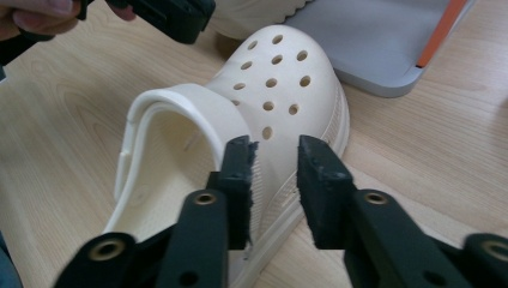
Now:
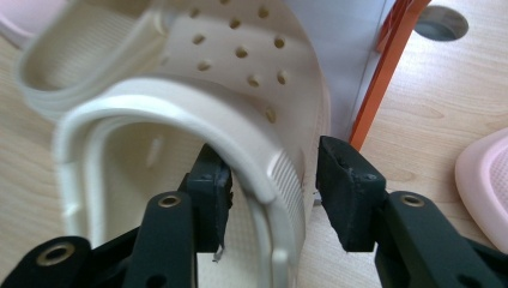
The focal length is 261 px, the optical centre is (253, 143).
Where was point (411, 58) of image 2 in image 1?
out of view
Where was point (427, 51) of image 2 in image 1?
out of view
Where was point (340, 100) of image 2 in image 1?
[425, 26]
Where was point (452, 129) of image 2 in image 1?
out of view
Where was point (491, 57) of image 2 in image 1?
out of view
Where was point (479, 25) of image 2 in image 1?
out of view
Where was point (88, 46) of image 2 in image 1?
out of view
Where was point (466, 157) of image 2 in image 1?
out of view
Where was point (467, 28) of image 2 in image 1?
out of view
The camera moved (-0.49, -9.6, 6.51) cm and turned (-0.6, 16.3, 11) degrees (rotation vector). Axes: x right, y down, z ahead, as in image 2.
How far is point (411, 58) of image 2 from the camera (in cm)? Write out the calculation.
Same point in image 1: out of view, so can't triangulate
Estimated depth ≈ 22.6 cm
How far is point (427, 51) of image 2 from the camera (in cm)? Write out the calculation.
Same point in image 1: out of view, so can't triangulate
Estimated depth ≈ 22.8 cm
